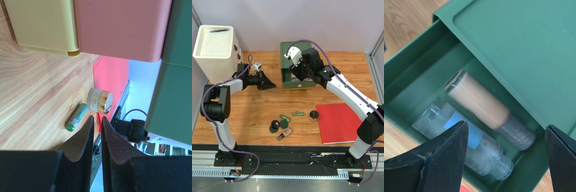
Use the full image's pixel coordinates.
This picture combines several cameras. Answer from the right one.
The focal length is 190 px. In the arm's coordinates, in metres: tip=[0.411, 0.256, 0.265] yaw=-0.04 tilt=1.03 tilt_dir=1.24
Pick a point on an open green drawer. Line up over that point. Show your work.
Open green drawer: at (406, 83)
Going straight down, the gripper lands at: (491, 126)
Gap right in the image ≈ -0.077 m
Gap up in the image ≈ 0.046 m
Image right, in the arm's axes = (cos(yaw), sin(yaw)) = (cos(-0.04), sin(-0.04)) = (0.999, -0.040)
Image up, in the arm's axes = (-sin(yaw), cos(yaw)) = (0.040, 0.999)
Move = gap right * image right + gap up * image up = -0.077 * (0.999, -0.040) + 0.046 * (0.040, 0.999) = (-0.075, 0.049) m
New position = tip + move = (0.411, 0.256) + (-0.075, 0.049) = (0.336, 0.305) m
Distance to move = sqrt((-0.075)^2 + 0.049^2) = 0.090 m
Lined up to begin with (within 0.02 m)? 0.090 >= 0.02, so no
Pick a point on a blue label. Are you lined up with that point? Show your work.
Blue label: at (475, 137)
Going straight down, the gripper lands at: (491, 126)
Gap right in the image ≈ -0.007 m
Gap up in the image ≈ -0.012 m
Image right, in the arm's axes = (cos(yaw), sin(yaw)) = (cos(-0.04), sin(-0.04)) = (0.999, -0.040)
Image up, in the arm's axes = (-sin(yaw), cos(yaw)) = (0.040, 0.999)
Move = gap right * image right + gap up * image up = -0.007 * (0.999, -0.040) + (-0.012) * (0.040, 0.999) = (-0.007, -0.012) m
New position = tip + move = (0.411, 0.256) + (-0.007, -0.012) = (0.404, 0.244) m
Distance to move = sqrt((-0.007)^2 + (-0.012)^2) = 0.014 m
Lined up (within 0.02 m)? 0.014 < 0.02, so yes
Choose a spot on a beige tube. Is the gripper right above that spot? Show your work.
Beige tube: at (483, 103)
Going straight down, the gripper lands at: (491, 126)
Gap right in the image ≈ -0.001 m
Gap up in the image ≈ 0.024 m
Image right, in the arm's axes = (cos(yaw), sin(yaw)) = (cos(-0.04), sin(-0.04)) = (0.999, -0.040)
Image up, in the arm's axes = (-sin(yaw), cos(yaw)) = (0.040, 0.999)
Move = gap right * image right + gap up * image up = -0.001 * (0.999, -0.040) + 0.024 * (0.040, 0.999) = (0.000, 0.024) m
New position = tip + move = (0.411, 0.256) + (0.000, 0.024) = (0.411, 0.280) m
Distance to move = sqrt(0.000^2 + 0.024^2) = 0.024 m
Lined up (within 0.02 m)? 0.024 >= 0.02, so no
